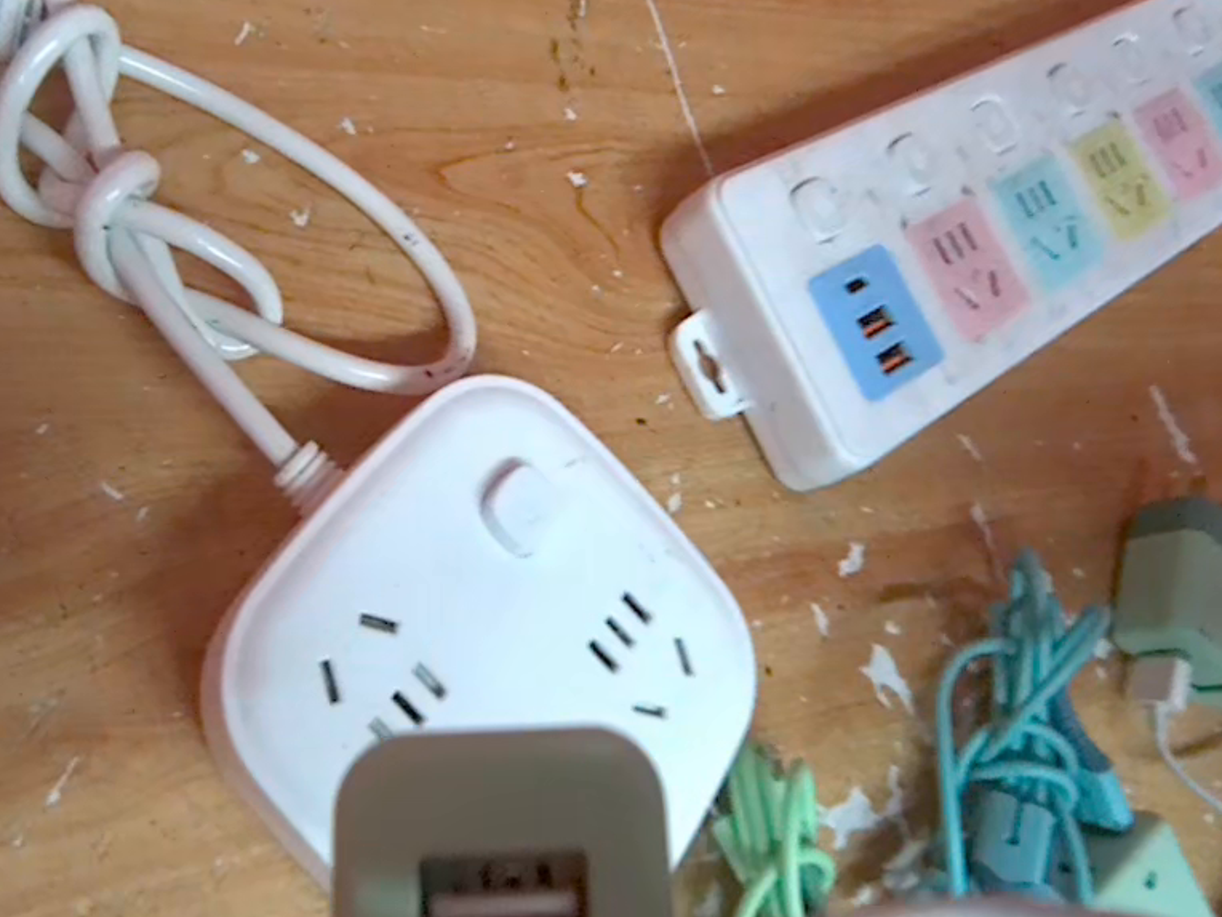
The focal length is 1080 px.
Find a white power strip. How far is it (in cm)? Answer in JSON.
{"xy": [883, 261], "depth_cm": 29.2}
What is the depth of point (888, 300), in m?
0.289
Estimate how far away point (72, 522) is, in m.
0.219
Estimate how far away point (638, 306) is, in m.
0.293
